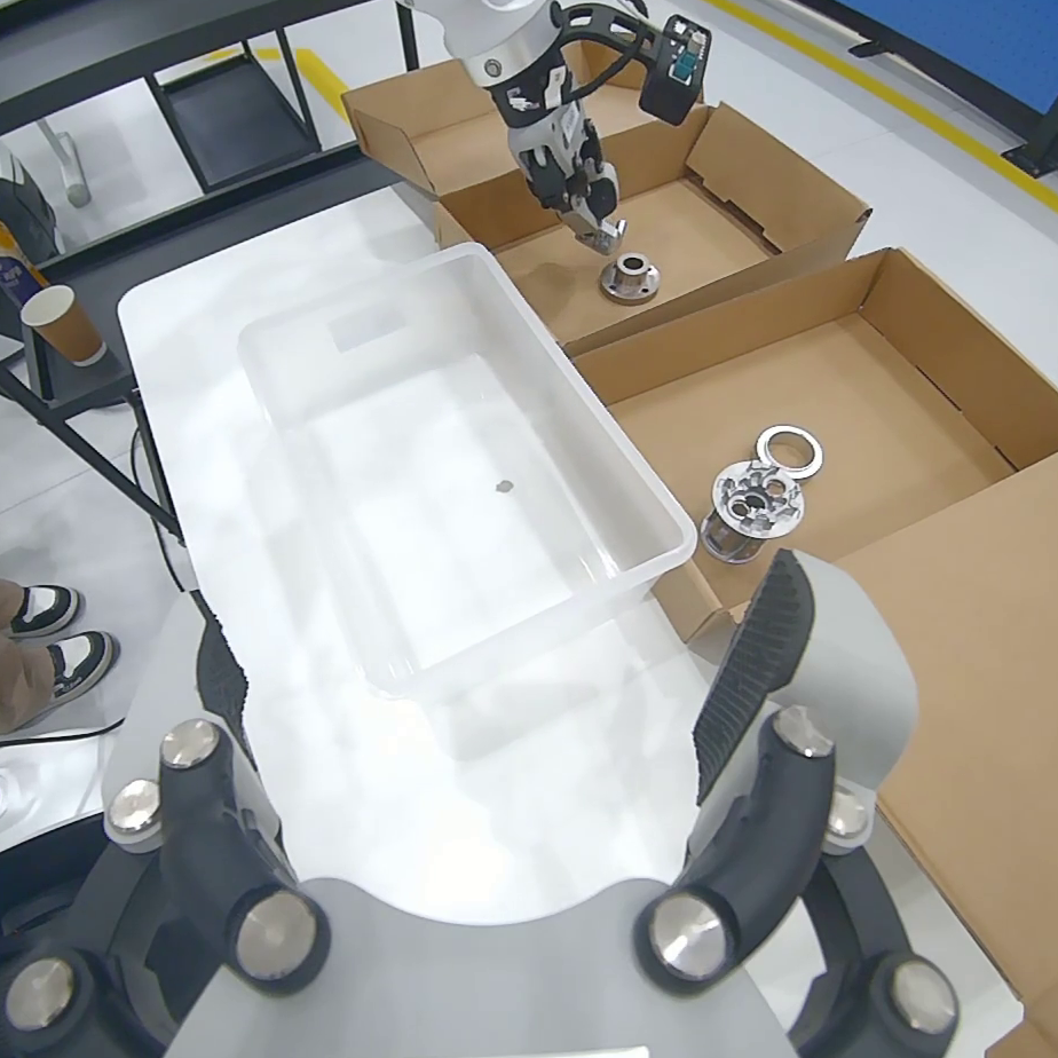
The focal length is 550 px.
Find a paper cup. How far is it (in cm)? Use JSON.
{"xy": [54, 309], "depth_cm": 90.3}
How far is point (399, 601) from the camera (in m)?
0.388
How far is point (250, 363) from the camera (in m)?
0.404
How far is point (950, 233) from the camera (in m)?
1.423
